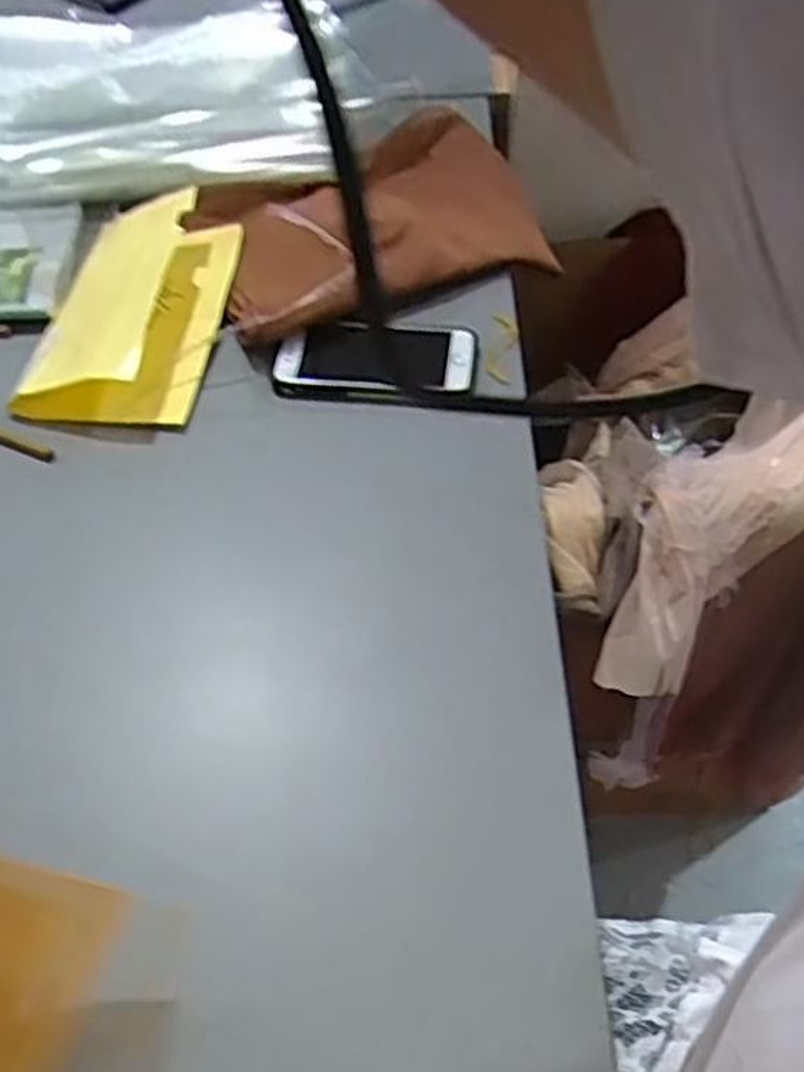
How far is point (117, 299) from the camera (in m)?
0.626
